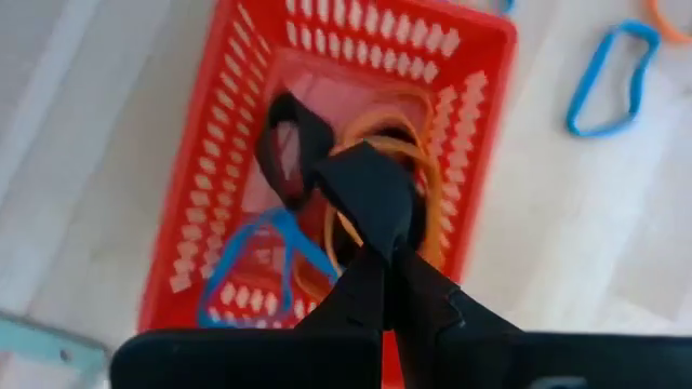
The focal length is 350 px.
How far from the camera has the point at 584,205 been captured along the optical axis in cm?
19.9

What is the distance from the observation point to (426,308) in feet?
0.221

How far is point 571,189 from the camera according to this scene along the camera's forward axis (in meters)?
0.198

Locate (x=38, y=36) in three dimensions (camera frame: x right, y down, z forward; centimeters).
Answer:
(-15.6, -8.1, 17.4)

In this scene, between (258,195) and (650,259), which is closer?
(258,195)

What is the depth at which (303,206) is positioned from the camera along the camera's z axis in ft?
0.571

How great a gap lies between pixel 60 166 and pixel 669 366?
9.05 inches

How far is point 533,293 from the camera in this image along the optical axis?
19.8 cm

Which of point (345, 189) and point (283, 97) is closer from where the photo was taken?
point (345, 189)

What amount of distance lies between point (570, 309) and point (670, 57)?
0.518 ft

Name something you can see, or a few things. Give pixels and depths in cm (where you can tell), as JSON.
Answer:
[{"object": "red basket", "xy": [454, 65], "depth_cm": 16.0}, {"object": "dark clip", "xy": [290, 142], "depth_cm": 17.4}, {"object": "blue band", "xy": [254, 254]}]

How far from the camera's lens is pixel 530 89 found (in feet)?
0.641

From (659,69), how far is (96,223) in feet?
1.058

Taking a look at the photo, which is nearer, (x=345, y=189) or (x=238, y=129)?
(x=345, y=189)

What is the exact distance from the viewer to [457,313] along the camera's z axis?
6.4 centimetres

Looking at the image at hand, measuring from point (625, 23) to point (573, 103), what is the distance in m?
0.055

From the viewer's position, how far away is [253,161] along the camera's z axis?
0.182m

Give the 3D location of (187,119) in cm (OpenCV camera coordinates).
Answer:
(-5.8, -2.9, 12.6)
